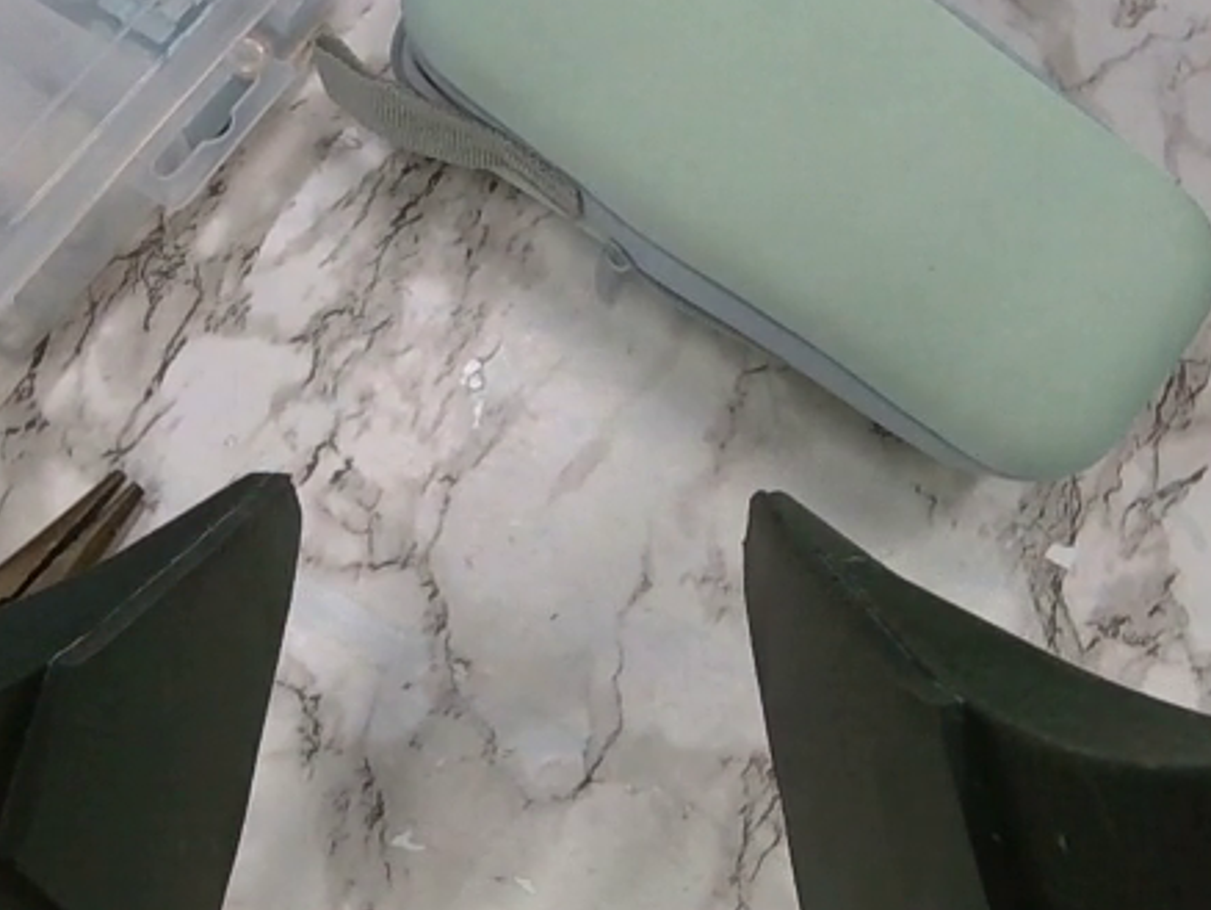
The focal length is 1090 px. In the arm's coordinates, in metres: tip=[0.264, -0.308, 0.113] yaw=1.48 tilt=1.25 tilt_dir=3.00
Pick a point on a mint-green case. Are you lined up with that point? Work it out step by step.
Mint-green case: at (781, 134)
Going straight down, the gripper lands at: (477, 627)
Offset right in the picture ≈ 0.055 m
Offset up in the picture ≈ 0.086 m
Picture right, in the arm's axes = (cos(yaw), sin(yaw)) = (cos(1.48), sin(1.48)) = (0.091, 0.996)
Picture up, in the arm's axes = (-sin(yaw), cos(yaw)) = (-0.996, 0.091)
Move = offset right × picture right + offset up × picture up = 0.055 × (0.091, 0.996) + 0.086 × (-0.996, 0.091) = (-0.081, 0.063) m
Goal = tip + move = (0.264, -0.308) + (-0.081, 0.063) = (0.183, -0.245) m
Distance to move = √((-0.081)² + 0.063²) = 0.103 m
Lined up (within 0.02 m)? 0.103 ≥ 0.02, so no
